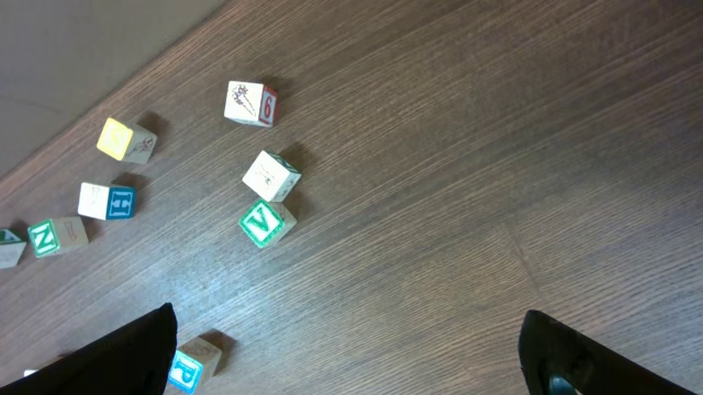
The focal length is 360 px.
A tray lid slides in from the camera's right side. Which is hidden last: the white cube at x=253, y=98 or the blue-bordered cube at x=105, y=202?
Answer:
The blue-bordered cube
From the camera's view, which way should the green-lettered cube at x=267, y=221 not be slid if it is meant to get closer to the yellow cube at x=127, y=142 sideways: left or right?
Answer:
Right
As the wrist camera sees it, which direction, right or left, brings the gripper toward contact with the white cube at x=253, y=98?
Answer:
Left
Suppose the gripper picks items starting from the bottom of the frame and working up. Which of the blue-bordered cube at x=105, y=202 or the white cube at x=253, y=98 does it pick second?
Answer:
The white cube
In the picture, if the green-lettered cube at x=267, y=221 slid a little to the right, would the sideways gap between the green-lettered cube at x=267, y=221 and the yellow cube at x=127, y=142 widen?
Answer:
Yes
